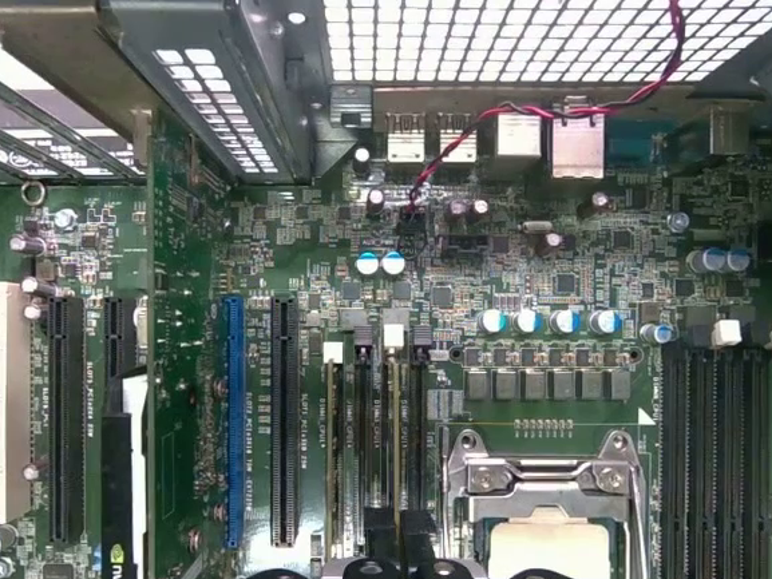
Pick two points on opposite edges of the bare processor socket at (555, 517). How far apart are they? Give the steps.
Physical span ≈ 7.3 cm
Edge pixels: (444, 517), (646, 517)
Apparent span = 646 − 444 = 202 px
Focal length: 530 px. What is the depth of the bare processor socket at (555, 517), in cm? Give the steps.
Depth = focal length × physical span ÷ apparent span = 530 × 7.3 ÷ 202 = 19.2 cm
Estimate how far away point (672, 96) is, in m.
0.17
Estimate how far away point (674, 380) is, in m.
0.19
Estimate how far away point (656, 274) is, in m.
0.20
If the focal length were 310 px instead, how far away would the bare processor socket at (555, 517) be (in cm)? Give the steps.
Depth = focal length × physical span ÷ apparent span = 310 × 7.3 ÷ 202 = 11.2 cm
